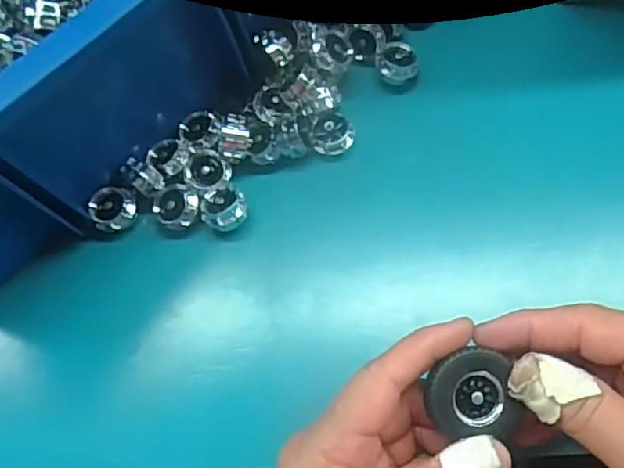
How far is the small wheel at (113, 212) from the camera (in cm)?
33.9
